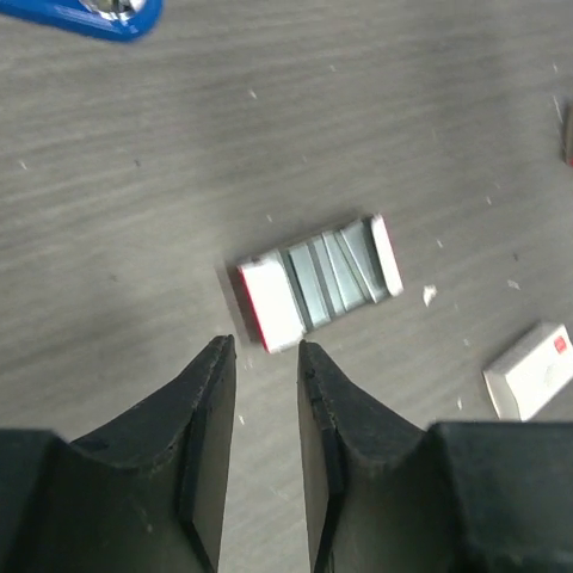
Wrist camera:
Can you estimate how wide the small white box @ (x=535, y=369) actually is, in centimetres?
around 3 centimetres

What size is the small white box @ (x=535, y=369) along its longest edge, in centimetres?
around 6 centimetres

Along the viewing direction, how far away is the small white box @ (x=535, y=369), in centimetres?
around 28 centimetres

